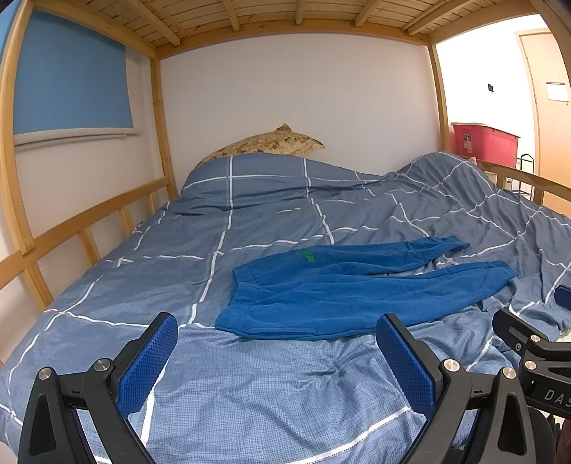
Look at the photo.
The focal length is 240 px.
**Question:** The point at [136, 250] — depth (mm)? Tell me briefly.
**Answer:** Looks like 687 millimetres.

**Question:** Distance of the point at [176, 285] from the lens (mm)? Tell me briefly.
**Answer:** The camera is 515 millimetres from the point at [176, 285].

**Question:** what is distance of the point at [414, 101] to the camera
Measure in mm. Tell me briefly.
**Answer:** 1291 millimetres from the camera.

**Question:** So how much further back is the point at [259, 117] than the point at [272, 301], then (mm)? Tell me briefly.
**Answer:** That's about 908 millimetres.

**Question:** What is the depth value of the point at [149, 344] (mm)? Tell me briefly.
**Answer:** Somewhere near 75 millimetres.

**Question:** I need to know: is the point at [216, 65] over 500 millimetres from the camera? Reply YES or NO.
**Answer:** YES.

